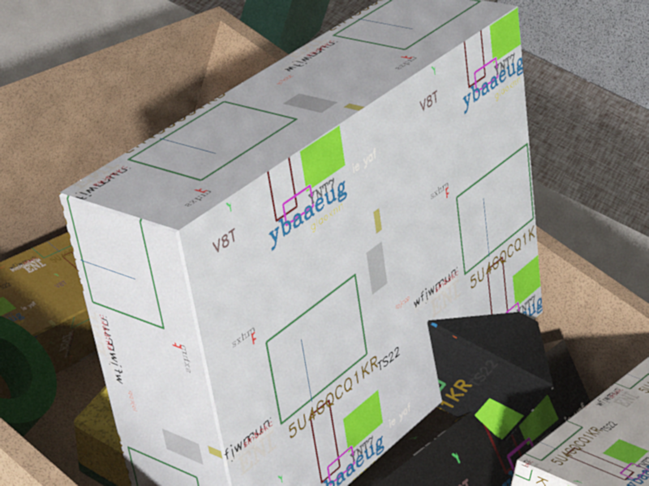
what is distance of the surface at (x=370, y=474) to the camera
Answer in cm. 66.0
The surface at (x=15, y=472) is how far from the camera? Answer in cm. 56.9
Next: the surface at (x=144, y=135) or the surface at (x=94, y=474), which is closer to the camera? surface at (x=94, y=474)
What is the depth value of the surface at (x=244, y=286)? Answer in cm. 56.9
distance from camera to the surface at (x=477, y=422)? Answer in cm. 69.0
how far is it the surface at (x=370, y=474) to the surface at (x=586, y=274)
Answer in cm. 15.8
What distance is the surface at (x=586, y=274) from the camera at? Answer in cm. 75.1
